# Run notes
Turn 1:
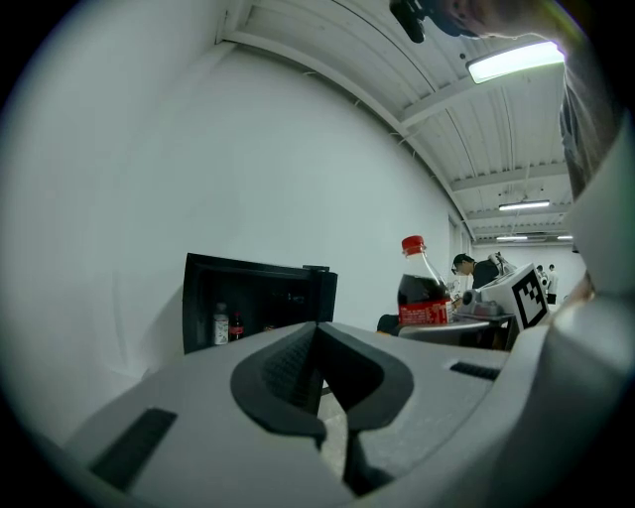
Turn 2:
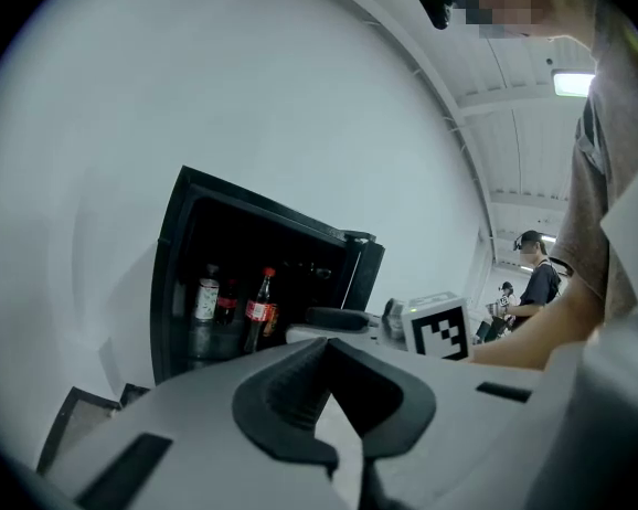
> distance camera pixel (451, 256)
Approx. 169.0 centimetres
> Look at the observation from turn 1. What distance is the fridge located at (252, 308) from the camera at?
Approx. 57.8 centimetres
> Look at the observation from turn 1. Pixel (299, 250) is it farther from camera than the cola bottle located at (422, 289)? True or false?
True
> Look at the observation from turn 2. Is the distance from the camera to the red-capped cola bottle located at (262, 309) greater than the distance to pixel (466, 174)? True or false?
False
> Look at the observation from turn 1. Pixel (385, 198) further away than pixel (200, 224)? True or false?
True
